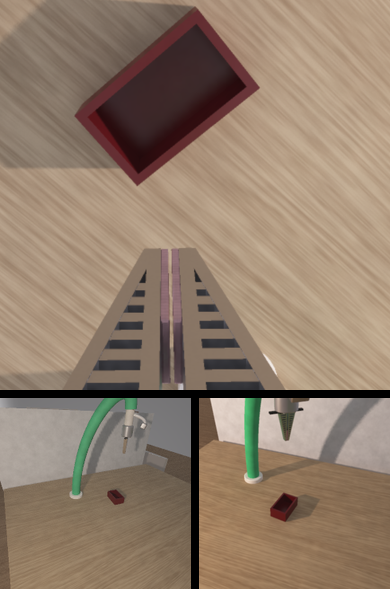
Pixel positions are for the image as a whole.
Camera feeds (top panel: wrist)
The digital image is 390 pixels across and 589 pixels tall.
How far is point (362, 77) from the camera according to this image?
0.465m

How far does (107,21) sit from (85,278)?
214mm

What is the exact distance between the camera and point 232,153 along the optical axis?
0.480 metres

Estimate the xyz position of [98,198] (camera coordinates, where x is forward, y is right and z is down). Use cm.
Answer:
(48.8, -7.9, 0.3)

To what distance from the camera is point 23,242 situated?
49.8 cm

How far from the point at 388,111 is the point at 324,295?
0.538 ft

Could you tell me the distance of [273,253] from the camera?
0.511 m

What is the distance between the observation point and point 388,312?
535mm

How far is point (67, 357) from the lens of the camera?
53.8 cm

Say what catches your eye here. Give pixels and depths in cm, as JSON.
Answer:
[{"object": "tray", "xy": [166, 97], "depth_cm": 45.9}]

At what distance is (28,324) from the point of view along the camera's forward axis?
52.4 cm

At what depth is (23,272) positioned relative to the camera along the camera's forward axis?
0.507 meters

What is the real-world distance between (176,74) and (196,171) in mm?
79

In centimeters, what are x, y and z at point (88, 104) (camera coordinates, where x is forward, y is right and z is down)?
(41.7, -7.5, -6.3)
